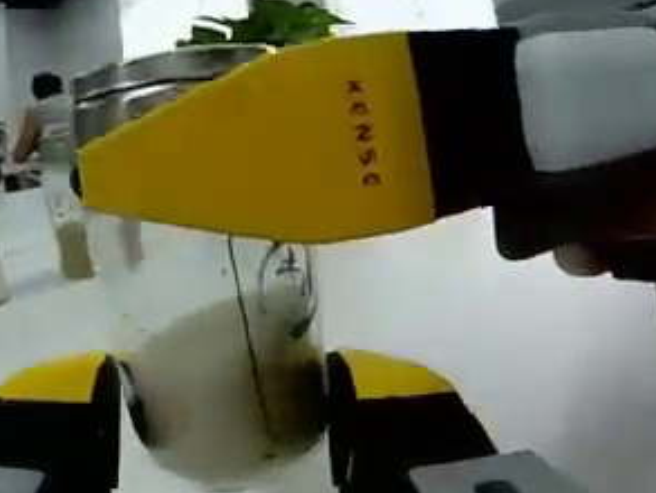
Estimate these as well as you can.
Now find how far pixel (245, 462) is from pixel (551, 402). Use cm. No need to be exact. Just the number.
14
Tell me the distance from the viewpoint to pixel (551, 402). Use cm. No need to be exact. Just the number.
17
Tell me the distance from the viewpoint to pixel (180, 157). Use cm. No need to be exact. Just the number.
5
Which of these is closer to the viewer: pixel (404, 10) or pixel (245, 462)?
pixel (245, 462)
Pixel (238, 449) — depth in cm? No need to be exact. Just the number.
9
